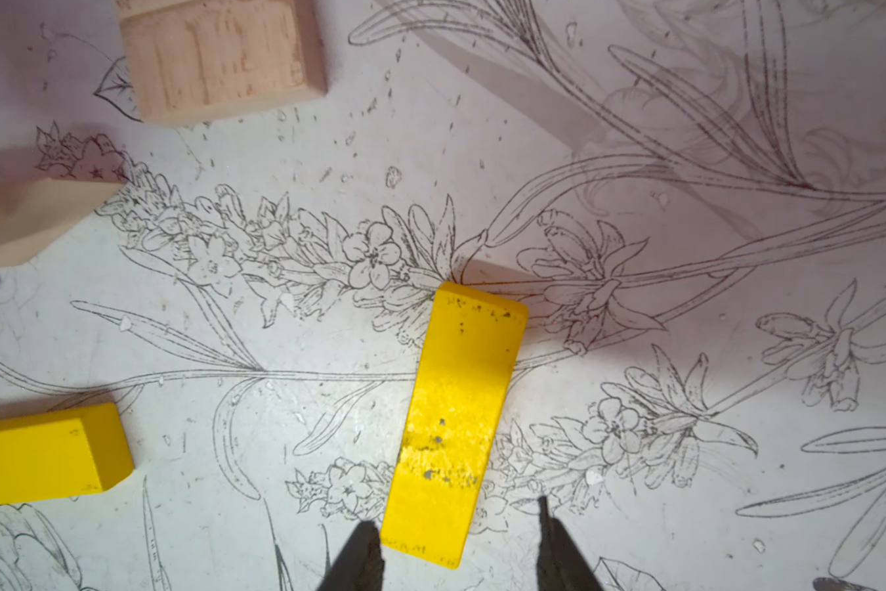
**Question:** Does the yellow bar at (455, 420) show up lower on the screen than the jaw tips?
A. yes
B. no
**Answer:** B

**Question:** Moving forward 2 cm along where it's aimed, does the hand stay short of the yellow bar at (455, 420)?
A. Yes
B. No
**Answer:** A

